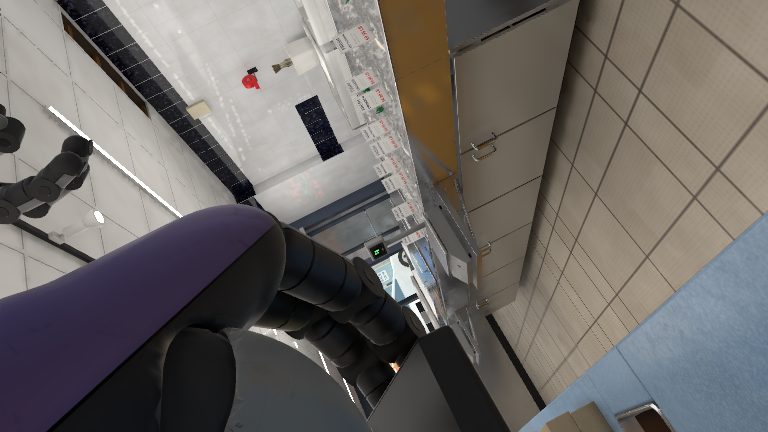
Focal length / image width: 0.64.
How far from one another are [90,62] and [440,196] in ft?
10.329

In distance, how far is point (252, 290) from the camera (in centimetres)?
16.6

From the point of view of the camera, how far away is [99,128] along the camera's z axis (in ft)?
11.212

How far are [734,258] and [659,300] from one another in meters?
2.065

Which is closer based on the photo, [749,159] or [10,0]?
[749,159]

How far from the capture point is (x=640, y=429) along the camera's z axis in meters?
1.425

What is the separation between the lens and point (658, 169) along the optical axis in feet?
6.487

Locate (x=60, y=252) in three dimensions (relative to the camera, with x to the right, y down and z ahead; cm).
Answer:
(-150.2, 16.9, 231.6)

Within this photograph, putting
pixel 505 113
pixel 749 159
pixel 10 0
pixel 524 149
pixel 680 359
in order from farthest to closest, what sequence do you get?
pixel 10 0 → pixel 524 149 → pixel 505 113 → pixel 749 159 → pixel 680 359

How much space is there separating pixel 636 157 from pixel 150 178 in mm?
3400

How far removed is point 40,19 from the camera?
3.350m

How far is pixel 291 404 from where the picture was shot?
12.4cm

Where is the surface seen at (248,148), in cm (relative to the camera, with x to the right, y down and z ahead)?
(-160.0, -79.7, 589.0)

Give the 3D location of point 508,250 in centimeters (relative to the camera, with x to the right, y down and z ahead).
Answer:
(90.0, 24.9, 360.5)

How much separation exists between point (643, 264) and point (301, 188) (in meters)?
4.926

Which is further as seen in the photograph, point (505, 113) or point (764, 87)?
point (505, 113)

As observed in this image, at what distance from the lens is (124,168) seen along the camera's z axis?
338.8 centimetres

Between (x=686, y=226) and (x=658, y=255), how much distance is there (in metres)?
0.333

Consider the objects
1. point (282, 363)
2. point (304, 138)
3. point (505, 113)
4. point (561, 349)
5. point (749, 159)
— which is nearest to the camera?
point (282, 363)

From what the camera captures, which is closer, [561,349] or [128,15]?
[128,15]

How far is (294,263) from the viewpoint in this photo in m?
0.226

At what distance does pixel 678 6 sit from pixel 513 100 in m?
0.683

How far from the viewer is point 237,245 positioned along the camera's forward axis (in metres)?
0.168
